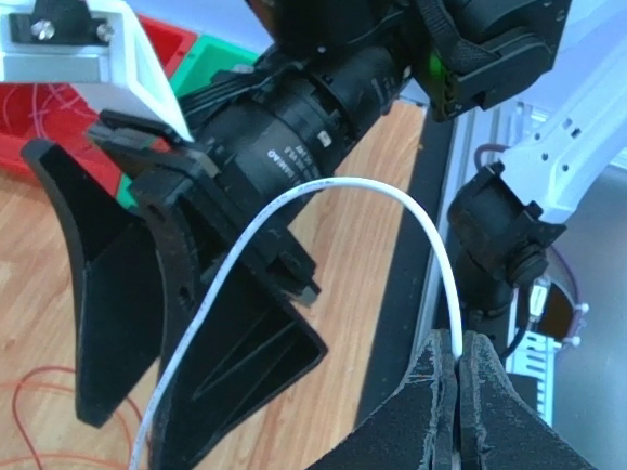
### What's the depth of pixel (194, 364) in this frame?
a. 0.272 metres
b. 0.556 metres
a. 0.272 metres

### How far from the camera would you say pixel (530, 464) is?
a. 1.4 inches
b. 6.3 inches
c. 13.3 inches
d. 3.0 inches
d. 3.0 inches

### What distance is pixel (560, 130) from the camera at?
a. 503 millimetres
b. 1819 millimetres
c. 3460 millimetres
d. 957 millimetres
a. 503 millimetres

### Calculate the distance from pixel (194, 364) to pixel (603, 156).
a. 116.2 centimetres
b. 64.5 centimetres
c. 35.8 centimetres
c. 35.8 centimetres

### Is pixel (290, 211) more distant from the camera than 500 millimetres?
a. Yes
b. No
b. No

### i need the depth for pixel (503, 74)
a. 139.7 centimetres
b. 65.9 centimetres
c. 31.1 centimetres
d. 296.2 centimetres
c. 31.1 centimetres

